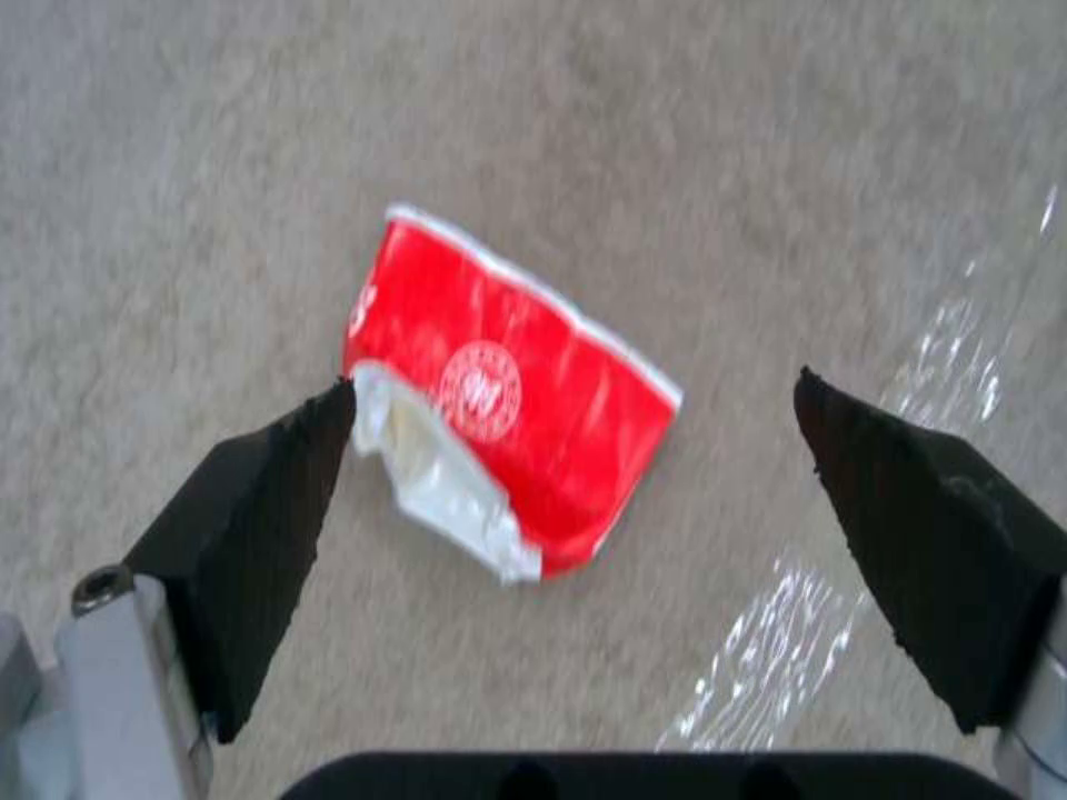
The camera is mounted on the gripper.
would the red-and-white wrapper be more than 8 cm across Yes.
